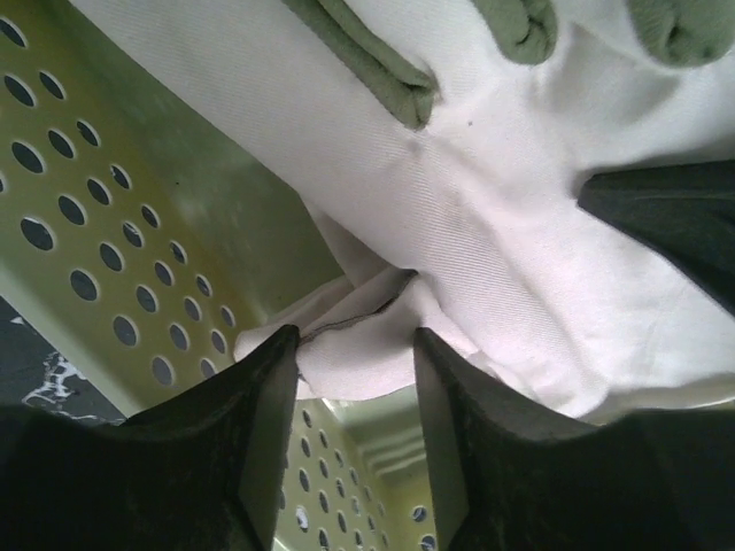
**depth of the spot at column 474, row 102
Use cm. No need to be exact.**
11 centimeters

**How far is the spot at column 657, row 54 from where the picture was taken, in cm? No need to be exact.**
10 centimeters

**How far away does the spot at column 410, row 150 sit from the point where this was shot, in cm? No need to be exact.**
11 centimeters

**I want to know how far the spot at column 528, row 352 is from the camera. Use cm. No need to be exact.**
16 centimeters

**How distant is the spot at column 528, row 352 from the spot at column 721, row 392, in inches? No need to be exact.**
4 inches

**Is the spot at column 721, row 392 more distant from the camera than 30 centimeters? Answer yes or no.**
no

